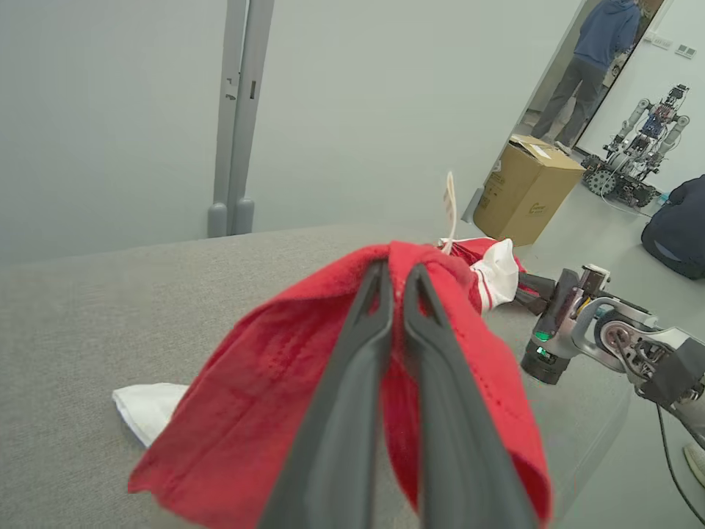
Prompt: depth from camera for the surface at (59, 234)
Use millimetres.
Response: 639 millimetres

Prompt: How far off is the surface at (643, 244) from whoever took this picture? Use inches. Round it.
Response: 75 inches

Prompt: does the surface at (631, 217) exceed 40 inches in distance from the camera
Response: yes

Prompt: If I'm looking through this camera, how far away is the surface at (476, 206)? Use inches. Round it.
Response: 55 inches

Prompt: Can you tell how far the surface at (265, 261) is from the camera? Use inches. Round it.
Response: 19 inches

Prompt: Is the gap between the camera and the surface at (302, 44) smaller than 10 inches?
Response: no

